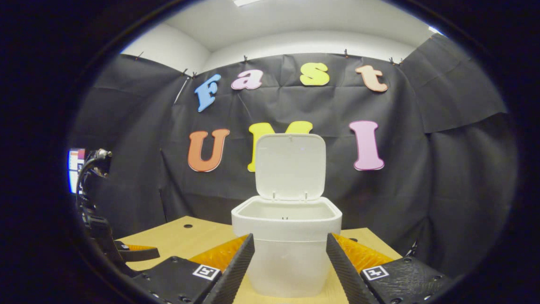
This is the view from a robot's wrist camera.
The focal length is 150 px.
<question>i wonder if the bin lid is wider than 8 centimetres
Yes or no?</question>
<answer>yes</answer>
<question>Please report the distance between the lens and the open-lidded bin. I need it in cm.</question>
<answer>22.8</answer>
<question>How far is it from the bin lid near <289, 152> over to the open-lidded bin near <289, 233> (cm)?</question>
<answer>24.2</answer>
